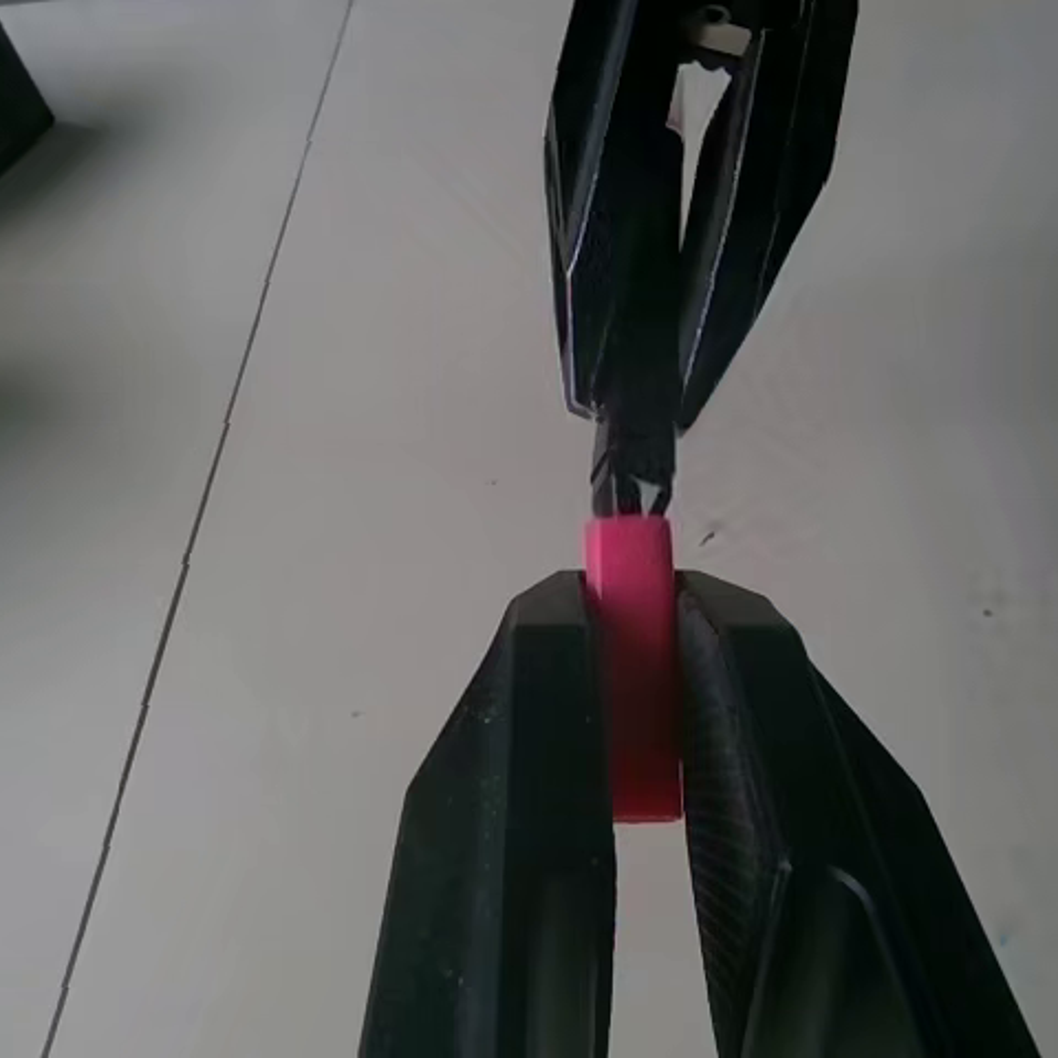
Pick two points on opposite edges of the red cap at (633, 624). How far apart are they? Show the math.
Actual size ≈ 3.3 cm
Endpoints: (624, 517), (651, 820)
Size in pixels = √((651 − 624)² + (820 − 517)²) = 304 px
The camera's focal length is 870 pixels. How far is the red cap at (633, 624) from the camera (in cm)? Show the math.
Depth = focal length × actual size ÷ size in pixels = 870 × 3.3 ÷ 304 = 9.4 cm
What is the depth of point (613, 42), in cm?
11.5
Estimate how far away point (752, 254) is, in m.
0.112
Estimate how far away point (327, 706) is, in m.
0.216
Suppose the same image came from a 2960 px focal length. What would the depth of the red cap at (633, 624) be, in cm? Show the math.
Depth = focal length × actual size ÷ size in pixels = 2960 × 3.3 ÷ 304 = 32.1 cm
